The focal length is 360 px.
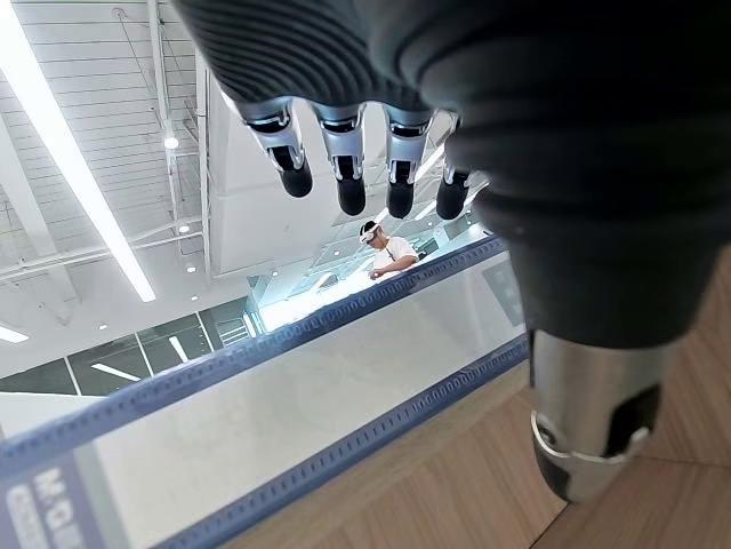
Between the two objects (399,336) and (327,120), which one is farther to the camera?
(327,120)

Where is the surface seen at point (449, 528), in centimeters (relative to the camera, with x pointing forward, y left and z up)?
(49.2, -10.3, -31.9)

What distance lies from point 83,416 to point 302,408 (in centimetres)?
5.1

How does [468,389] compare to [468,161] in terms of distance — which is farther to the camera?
[468,389]

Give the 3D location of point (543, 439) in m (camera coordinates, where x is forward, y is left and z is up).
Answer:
(0.084, -0.039, -0.034)

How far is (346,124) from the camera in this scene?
14.2cm

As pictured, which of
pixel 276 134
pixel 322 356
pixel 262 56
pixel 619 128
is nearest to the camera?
pixel 619 128

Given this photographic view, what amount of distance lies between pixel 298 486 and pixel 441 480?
480 millimetres

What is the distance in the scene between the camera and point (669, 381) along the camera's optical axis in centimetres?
52.0

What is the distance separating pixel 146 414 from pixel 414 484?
486 millimetres

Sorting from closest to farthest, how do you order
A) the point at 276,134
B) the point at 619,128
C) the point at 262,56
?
1. the point at 619,128
2. the point at 262,56
3. the point at 276,134

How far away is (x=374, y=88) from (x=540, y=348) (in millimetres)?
68

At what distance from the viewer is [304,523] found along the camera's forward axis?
0.104 m

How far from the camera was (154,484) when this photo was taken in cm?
8.6

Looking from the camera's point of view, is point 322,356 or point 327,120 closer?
point 322,356

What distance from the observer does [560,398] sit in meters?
0.077

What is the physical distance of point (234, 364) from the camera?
9.8cm

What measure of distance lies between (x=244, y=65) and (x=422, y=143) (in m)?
0.090

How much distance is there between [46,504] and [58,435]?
0.049 feet

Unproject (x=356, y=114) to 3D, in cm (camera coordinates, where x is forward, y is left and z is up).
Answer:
(13.9, 0.7, 6.9)

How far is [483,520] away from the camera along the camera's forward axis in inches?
20.05

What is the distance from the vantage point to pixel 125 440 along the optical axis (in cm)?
8.6

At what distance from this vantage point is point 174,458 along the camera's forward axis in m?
0.089
